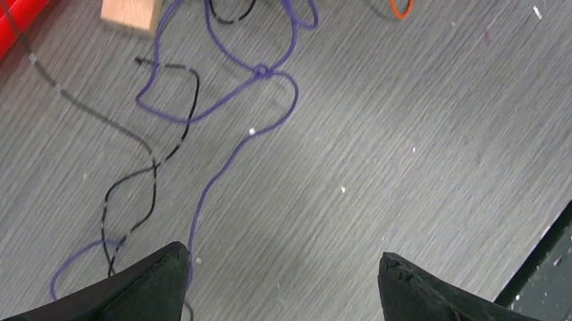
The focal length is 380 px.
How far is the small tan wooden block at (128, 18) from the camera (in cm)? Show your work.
Actual span: about 2.8 cm
Endpoints: (101, 18), (159, 18)
Span in pixels = 159 - 101 = 58 px
Distance = focal length * actual span / span in pixels = 380 * 2.8 / 58 = 18.3 cm
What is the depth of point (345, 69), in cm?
21.8
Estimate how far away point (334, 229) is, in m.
0.229
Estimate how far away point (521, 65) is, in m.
0.230
